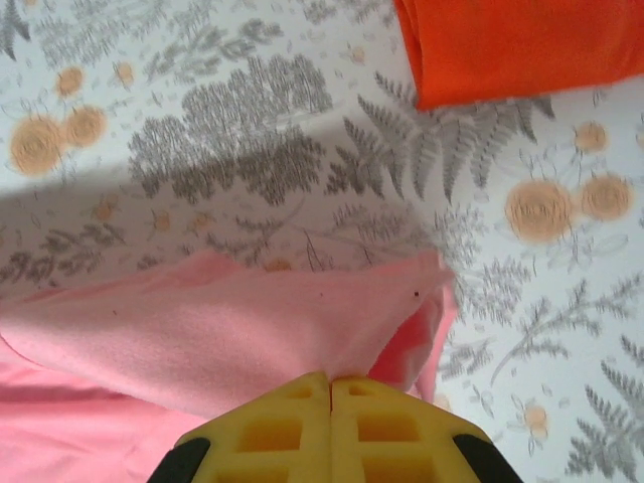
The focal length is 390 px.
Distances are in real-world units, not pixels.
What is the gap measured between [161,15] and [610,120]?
321 millimetres

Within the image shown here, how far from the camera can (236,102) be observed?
0.279 meters

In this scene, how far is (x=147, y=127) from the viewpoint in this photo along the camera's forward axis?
0.941 ft

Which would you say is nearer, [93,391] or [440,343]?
[440,343]

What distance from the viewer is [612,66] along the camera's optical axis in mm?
236

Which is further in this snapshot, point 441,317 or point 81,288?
point 81,288

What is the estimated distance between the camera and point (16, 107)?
0.989 ft

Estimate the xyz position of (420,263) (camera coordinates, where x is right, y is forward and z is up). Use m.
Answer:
(0.061, 0.251, -0.014)

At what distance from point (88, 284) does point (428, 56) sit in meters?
0.277

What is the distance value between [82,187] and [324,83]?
0.195 metres

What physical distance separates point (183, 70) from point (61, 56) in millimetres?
102

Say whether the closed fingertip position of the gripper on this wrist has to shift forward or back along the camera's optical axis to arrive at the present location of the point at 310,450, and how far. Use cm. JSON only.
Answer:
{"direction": "back", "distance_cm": 3.3}

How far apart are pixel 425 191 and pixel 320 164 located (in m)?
0.073

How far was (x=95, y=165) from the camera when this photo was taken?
0.951ft

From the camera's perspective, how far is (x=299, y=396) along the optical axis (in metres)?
0.078

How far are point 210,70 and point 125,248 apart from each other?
0.143 m

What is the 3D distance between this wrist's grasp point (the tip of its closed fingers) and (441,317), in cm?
15.2

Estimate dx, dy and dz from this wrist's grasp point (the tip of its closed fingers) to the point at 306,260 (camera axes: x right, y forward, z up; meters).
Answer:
(-0.014, 0.173, 0.023)

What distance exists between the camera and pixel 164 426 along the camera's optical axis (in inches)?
10.14

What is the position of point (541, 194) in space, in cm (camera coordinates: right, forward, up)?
(13.9, 25.0, 3.0)

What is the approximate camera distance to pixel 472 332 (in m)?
0.250

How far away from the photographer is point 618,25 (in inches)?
9.10

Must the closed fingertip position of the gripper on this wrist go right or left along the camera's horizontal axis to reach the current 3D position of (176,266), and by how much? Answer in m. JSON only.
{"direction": "left", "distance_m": 0.104}

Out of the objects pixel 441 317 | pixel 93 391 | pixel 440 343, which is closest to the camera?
pixel 441 317

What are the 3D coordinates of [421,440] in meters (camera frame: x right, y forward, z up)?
(0.016, 0.064, -0.033)

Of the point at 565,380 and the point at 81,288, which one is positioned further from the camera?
the point at 81,288

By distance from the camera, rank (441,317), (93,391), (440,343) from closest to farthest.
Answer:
(441,317)
(440,343)
(93,391)
